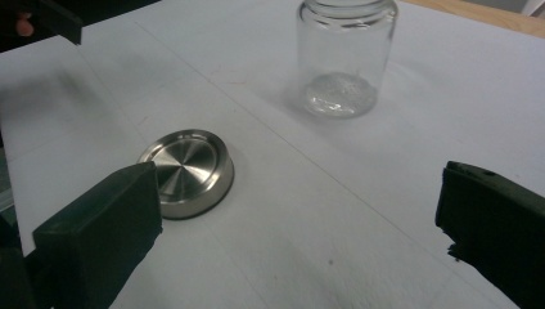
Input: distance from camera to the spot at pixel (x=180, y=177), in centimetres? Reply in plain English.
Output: The spot at pixel (x=180, y=177) sits 20.1 centimetres from the camera.
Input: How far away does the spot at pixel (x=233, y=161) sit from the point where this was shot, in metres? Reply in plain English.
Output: The distance from the camera to the spot at pixel (x=233, y=161) is 0.230 metres.
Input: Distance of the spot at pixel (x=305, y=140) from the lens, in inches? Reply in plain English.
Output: The spot at pixel (x=305, y=140) lies at roughly 9.4 inches from the camera.
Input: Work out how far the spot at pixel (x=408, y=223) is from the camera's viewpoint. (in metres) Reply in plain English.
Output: The spot at pixel (x=408, y=223) sits 0.180 metres from the camera.
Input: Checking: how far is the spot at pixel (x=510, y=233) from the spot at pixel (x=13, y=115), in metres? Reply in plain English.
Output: The spot at pixel (x=510, y=233) and the spot at pixel (x=13, y=115) are 0.416 metres apart.
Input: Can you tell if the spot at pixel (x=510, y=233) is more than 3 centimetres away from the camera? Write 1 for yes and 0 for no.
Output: 1
